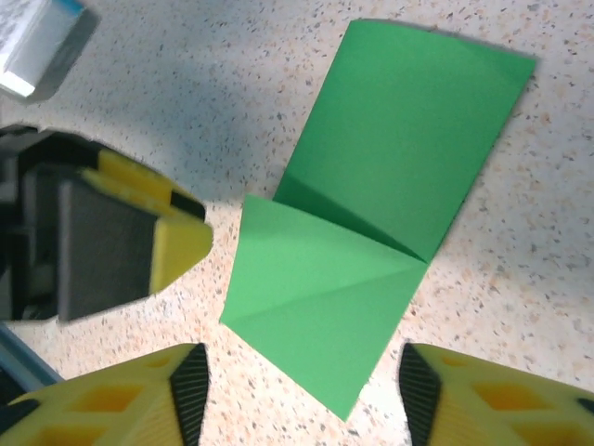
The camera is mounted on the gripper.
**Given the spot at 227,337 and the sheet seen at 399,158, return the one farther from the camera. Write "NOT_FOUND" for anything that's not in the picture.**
the spot at 227,337

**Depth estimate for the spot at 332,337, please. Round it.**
20 cm

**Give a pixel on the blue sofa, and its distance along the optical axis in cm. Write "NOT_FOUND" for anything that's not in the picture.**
NOT_FOUND

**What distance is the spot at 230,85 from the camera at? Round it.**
25 cm

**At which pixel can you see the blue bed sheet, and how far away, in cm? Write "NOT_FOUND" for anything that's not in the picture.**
NOT_FOUND

